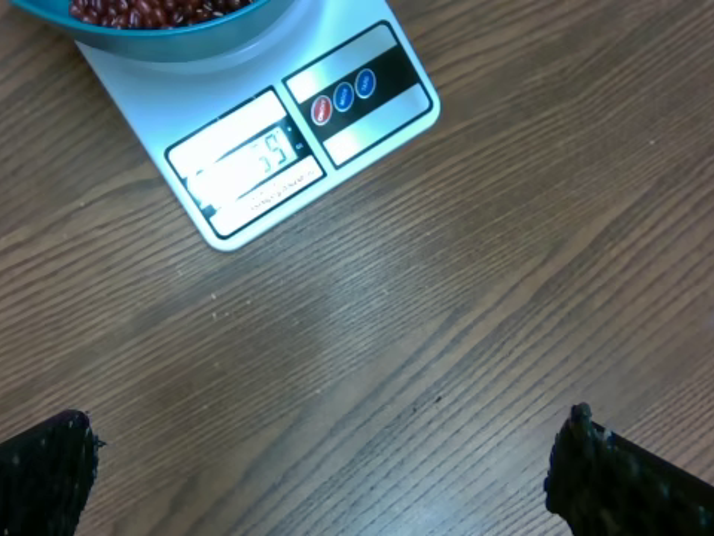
So how far away from us is pixel [444, 96] in this picture? (in cm) Reply in plain English. Estimated at 29.3 cm.
How much distance separates the camera from pixel [296, 489]? (in cm) Reply in plain English. Estimated at 27.4 cm.
How far off is pixel [134, 55] from whoever took this picture? (in cm) Reply in plain English. It's about 21.2 cm away.
Compute the norm of the vector from pixel [436, 106] to pixel [626, 307]. (in cm) Reply in plain English. My estimate is 17.3 cm.
